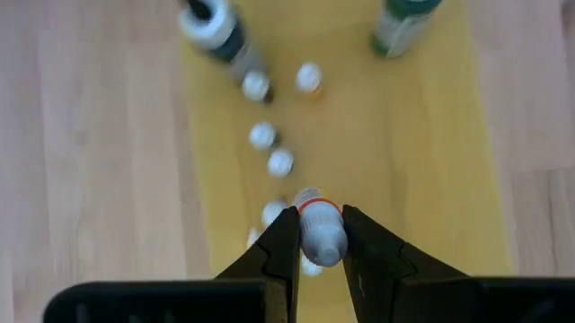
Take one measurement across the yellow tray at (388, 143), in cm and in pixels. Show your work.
Actual size ≈ 25.0 cm
Edge pixels: (193, 137), (487, 137)
Size in the image = 487 − 193 = 294 px
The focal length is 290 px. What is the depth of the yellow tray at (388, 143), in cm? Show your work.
Depth = focal length × actual size ÷ size in the image = 290 × 25.0 ÷ 294 = 24.7 cm
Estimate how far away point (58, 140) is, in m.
0.289
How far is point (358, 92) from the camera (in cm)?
24.6
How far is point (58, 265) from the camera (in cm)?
29.0
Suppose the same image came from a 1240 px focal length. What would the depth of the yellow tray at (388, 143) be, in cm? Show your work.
Depth = focal length × actual size ÷ size in the image = 1240 × 25.0 ÷ 294 = 105.4 cm
